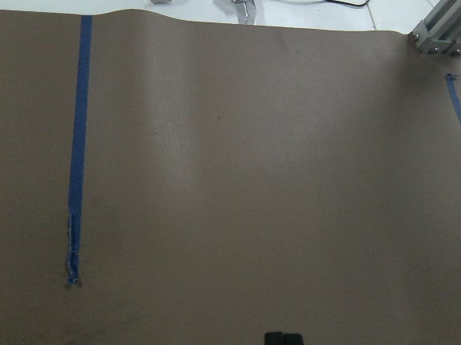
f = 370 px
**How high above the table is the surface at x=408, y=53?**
It's 0.0 centimeters up.

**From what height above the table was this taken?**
It's 30.8 centimeters up.

